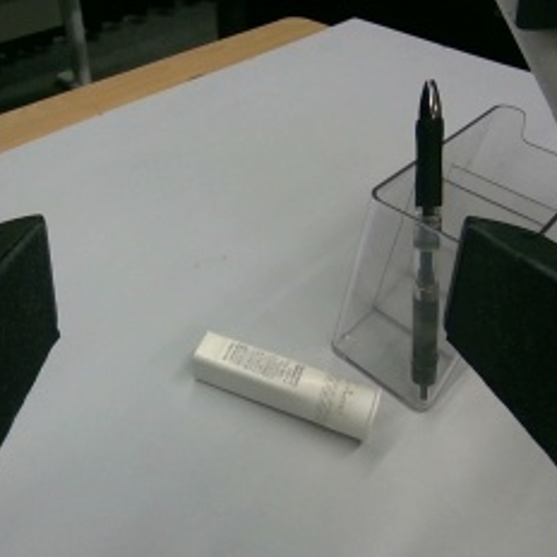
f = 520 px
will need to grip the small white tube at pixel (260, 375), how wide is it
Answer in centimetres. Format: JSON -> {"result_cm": 2.3}
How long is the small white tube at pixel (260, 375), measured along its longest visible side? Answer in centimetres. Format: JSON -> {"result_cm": 8.6}
